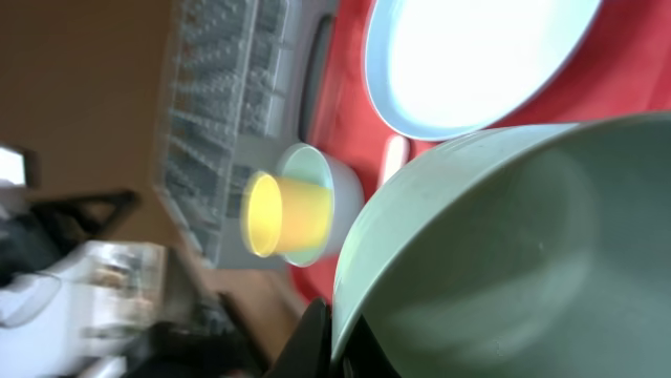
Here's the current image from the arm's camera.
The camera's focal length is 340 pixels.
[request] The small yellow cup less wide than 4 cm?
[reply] Nope
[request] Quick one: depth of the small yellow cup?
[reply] 28.4 cm
